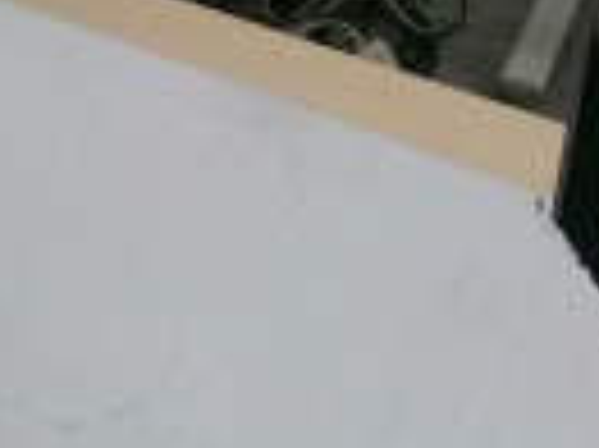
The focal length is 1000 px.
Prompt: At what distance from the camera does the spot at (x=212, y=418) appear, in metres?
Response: roughly 0.33 metres

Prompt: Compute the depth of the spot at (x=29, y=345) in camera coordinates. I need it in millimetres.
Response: roughly 344 millimetres

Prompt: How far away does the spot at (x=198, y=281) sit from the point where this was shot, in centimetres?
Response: roughly 38 centimetres

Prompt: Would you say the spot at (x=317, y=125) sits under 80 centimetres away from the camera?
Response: yep

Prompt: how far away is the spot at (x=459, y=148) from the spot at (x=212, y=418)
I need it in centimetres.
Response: roughly 19 centimetres

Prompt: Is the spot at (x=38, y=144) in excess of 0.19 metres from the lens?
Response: yep

